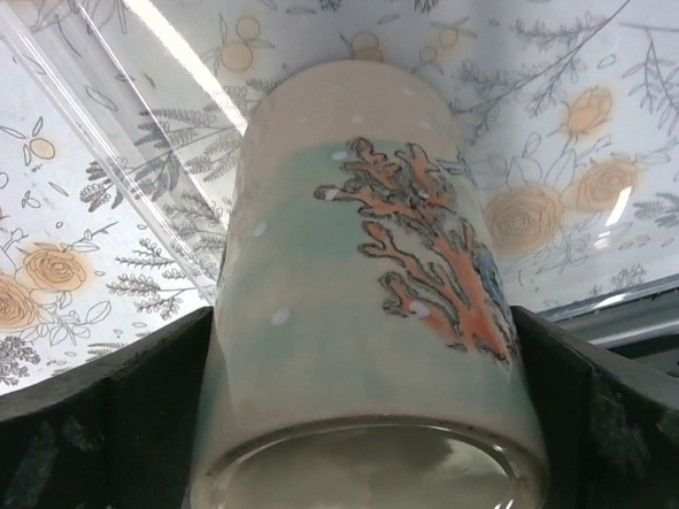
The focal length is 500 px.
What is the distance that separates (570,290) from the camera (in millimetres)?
256

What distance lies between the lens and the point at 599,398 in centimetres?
8.8

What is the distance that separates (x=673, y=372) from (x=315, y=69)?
27.3 centimetres

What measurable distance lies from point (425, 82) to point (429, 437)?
13.5cm

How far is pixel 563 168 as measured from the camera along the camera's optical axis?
0.212m

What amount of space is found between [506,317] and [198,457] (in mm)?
74

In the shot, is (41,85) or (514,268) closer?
(41,85)

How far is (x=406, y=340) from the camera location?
96 mm

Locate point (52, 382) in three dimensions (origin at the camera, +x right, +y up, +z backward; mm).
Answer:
(-53, -24, -94)

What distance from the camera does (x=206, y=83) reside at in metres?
0.188

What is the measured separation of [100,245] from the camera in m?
0.234

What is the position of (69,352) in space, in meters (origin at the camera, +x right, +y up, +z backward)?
(-0.147, -0.053, -0.277)

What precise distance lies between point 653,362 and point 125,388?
0.968ft

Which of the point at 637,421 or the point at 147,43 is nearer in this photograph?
the point at 637,421

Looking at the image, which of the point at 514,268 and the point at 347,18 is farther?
the point at 514,268

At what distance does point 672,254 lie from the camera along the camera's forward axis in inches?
9.56

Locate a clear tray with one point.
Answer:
[90, 102]

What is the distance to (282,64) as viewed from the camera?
0.185 m
